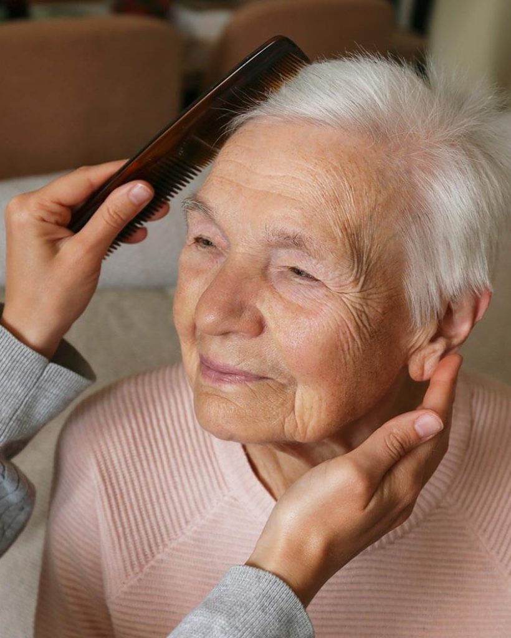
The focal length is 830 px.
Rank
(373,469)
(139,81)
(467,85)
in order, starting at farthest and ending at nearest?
(139,81), (467,85), (373,469)

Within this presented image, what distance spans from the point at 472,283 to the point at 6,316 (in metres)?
0.65

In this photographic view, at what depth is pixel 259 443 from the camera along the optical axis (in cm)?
113

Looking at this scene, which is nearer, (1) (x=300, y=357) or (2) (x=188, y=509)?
(1) (x=300, y=357)

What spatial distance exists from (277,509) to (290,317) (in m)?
0.24

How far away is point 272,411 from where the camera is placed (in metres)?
1.09

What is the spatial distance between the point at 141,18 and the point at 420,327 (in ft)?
7.57

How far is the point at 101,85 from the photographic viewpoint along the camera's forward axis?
3064 mm

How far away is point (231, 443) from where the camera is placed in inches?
50.5

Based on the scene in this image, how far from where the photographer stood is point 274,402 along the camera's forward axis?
3.57ft

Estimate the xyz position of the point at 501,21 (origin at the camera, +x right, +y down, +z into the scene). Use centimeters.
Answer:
(149, -180, 505)

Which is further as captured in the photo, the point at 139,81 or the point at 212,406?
the point at 139,81

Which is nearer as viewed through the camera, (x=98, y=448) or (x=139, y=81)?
(x=98, y=448)

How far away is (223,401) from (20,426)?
32cm

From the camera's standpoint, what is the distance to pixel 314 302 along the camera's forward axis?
1.08 metres

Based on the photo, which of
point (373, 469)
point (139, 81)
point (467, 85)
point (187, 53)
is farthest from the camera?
point (187, 53)

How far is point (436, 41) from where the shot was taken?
5238mm

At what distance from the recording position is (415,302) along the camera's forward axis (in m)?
1.12

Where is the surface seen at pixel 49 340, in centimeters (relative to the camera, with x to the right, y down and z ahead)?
(-30, 3, 119)

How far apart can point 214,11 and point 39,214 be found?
11.5 ft

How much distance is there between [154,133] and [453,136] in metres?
2.36

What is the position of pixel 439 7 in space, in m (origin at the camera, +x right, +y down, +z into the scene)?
(1.18, -2.00, 5.35)

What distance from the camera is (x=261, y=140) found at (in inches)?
43.6
